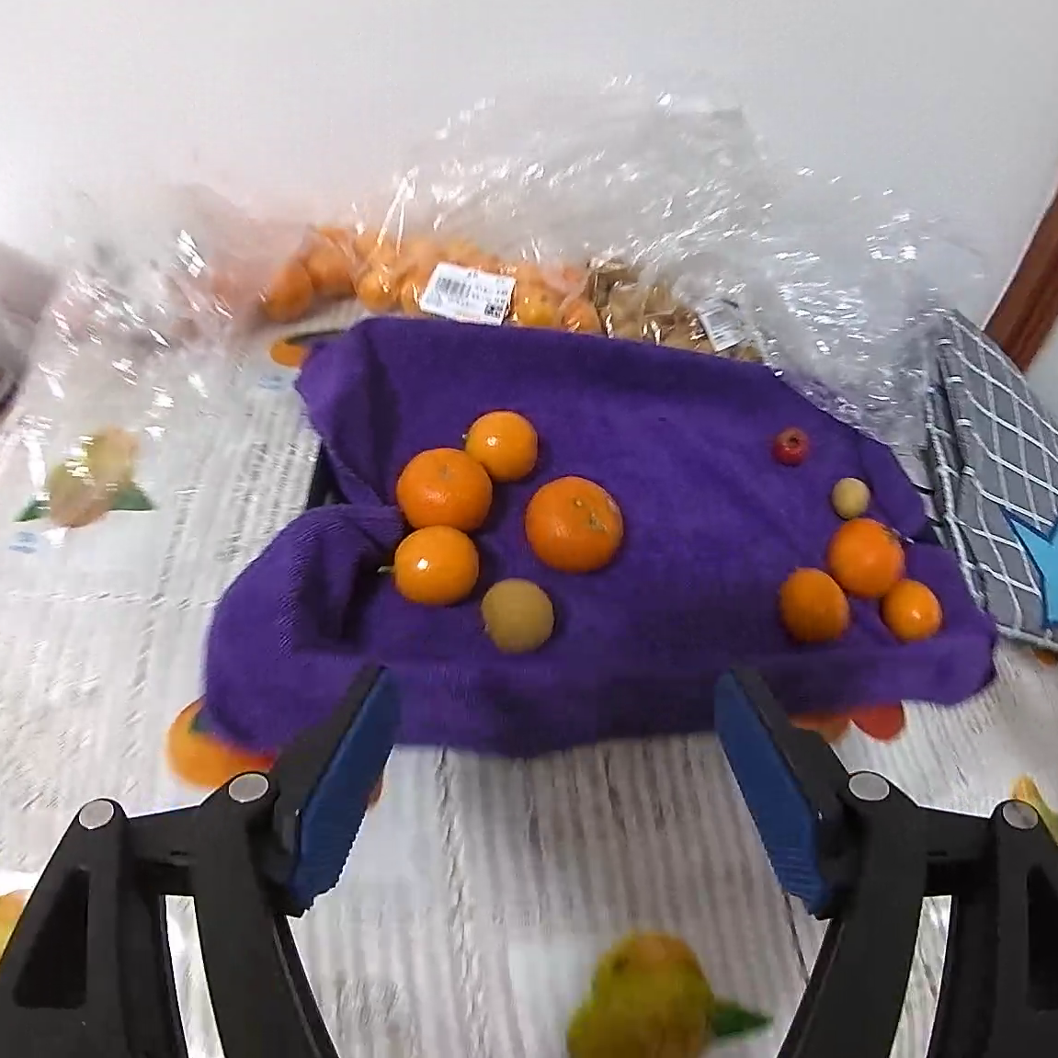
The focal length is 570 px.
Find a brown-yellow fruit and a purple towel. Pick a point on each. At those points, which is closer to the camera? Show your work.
Brown-yellow fruit: at (517, 615), depth ≈ 20.7 cm
Purple towel: at (659, 440), depth ≈ 31.9 cm
Comparison: 20.7 < 31.9
Closer to the camera: brown-yellow fruit
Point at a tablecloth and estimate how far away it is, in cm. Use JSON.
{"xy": [567, 901], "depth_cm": 16.4}
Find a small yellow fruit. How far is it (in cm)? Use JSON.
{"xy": [850, 495], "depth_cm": 30.3}
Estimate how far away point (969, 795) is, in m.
0.21
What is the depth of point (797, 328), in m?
0.35
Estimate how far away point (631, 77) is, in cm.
33.2
